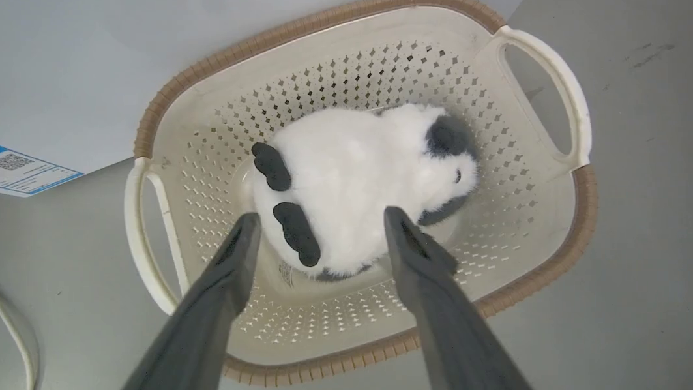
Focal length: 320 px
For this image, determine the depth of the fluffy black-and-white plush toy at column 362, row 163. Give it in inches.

10 inches.

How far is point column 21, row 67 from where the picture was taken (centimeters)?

18 centimeters.

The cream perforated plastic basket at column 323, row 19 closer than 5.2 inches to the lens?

Nope.

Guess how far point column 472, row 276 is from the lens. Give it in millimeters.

254 millimeters.

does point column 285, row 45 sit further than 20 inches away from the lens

Nope.

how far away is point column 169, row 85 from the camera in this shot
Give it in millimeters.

225 millimeters.

